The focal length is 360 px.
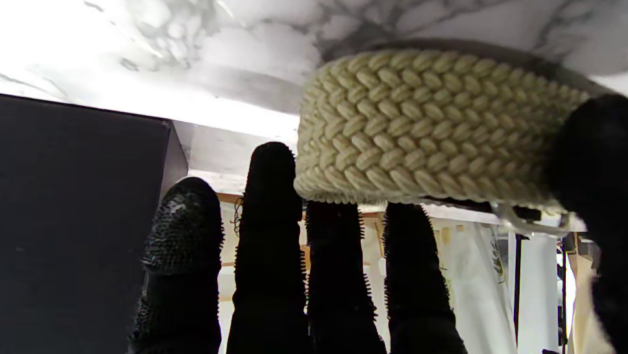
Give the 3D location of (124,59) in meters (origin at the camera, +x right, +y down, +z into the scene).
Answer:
(-0.056, -0.035, 0.108)

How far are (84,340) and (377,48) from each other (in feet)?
0.515

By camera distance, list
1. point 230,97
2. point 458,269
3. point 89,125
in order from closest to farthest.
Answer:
point 230,97 → point 89,125 → point 458,269

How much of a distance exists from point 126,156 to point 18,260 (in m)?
0.056

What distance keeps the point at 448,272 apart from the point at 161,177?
1220 millimetres

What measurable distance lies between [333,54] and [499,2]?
1.60 inches

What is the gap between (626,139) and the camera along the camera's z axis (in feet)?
0.199

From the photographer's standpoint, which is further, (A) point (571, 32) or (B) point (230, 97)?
(B) point (230, 97)

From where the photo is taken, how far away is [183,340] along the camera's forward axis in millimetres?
102

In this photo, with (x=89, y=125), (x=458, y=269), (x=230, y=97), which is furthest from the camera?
(x=458, y=269)

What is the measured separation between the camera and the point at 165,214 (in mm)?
112

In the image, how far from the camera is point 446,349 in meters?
0.107

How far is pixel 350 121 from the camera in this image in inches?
3.09

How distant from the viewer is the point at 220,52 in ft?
0.318

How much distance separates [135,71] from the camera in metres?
0.116

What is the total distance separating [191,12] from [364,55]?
3.9 centimetres

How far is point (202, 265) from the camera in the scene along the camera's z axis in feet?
0.370

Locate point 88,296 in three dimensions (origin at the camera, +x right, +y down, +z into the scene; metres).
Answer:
(-0.091, 0.048, 0.151)

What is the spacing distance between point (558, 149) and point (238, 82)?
0.093 meters

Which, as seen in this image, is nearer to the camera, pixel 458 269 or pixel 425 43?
pixel 425 43

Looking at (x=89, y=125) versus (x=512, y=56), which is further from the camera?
(x=89, y=125)

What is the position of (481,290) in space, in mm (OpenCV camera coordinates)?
(609, 410, 1255)

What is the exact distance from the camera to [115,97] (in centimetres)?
14.3
